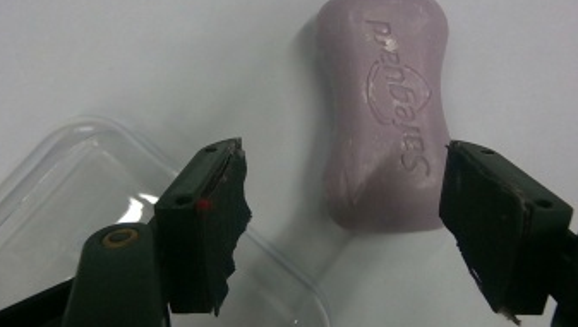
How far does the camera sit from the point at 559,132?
151mm

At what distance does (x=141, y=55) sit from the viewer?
16.9cm

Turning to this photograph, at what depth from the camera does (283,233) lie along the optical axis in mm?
152

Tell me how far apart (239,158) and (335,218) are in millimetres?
49

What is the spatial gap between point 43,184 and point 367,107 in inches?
5.40

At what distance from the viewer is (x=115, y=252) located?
2.59 inches

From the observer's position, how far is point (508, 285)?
0.071m

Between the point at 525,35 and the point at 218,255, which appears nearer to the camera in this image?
the point at 218,255

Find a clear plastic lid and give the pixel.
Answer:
(59, 199)

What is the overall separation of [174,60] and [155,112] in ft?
0.081

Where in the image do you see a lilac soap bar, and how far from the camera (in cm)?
[383,108], 12.6 cm

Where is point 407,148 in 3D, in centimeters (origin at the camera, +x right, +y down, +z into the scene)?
(4.0, -0.5, 12.3)

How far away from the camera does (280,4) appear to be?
0.168m

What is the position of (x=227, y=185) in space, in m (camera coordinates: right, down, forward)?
(-0.014, 0.005, 0.088)

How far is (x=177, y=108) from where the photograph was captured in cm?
16.4

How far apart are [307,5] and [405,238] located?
0.111 m

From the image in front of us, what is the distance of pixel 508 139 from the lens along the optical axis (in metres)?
0.152

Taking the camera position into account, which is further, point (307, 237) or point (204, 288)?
point (307, 237)
